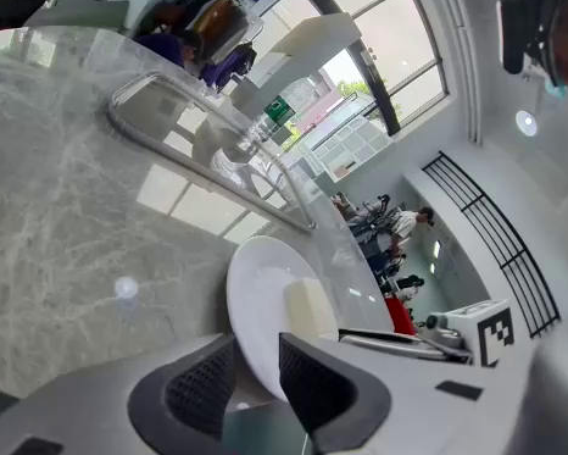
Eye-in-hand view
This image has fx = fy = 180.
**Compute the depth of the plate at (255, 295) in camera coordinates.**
Around 13cm

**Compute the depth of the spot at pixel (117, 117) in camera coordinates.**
Around 11cm

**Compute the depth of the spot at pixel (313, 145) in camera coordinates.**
Around 371cm

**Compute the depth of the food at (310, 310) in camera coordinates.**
Around 15cm

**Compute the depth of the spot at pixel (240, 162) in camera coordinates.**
Around 28cm

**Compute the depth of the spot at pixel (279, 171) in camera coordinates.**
Around 44cm

